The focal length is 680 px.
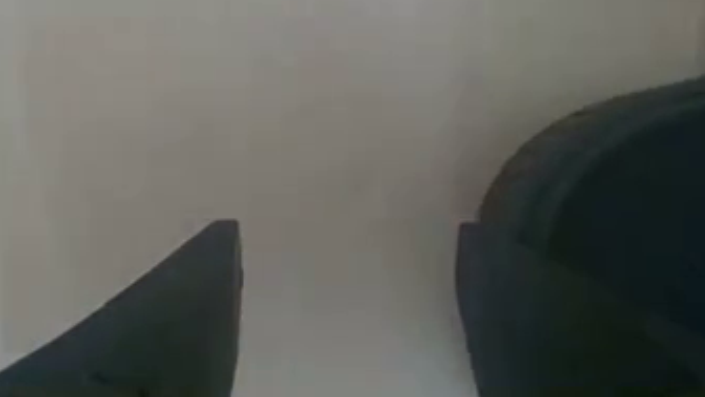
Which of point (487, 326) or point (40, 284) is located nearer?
point (487, 326)

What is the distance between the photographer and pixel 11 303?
0.453 feet

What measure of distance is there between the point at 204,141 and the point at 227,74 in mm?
14

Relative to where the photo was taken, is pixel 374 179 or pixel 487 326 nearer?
pixel 487 326

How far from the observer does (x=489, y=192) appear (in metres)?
0.138

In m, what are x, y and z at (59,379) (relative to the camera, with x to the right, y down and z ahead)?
(-0.026, 0.016, 0.059)

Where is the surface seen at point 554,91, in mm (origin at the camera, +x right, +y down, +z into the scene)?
(39, -21, 137)

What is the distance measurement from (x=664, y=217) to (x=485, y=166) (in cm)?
3.3

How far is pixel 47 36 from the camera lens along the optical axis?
0.429ft

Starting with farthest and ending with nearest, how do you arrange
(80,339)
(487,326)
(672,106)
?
(672,106)
(487,326)
(80,339)

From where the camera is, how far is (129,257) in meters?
0.138

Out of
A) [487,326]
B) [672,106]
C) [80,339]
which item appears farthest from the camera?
[672,106]

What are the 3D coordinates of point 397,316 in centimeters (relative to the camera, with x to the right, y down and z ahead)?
(0.9, 2.4, 14.2)

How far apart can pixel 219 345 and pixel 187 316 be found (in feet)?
0.060

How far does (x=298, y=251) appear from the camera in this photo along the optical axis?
0.139 m

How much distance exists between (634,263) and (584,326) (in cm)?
6.4

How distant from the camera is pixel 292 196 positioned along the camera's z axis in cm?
13.7

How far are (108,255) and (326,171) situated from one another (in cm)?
4.8

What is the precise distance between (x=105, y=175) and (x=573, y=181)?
0.090 m

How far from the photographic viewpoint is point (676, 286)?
0.445 feet

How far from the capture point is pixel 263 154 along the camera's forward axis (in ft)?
0.446

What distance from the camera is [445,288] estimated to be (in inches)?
5.57
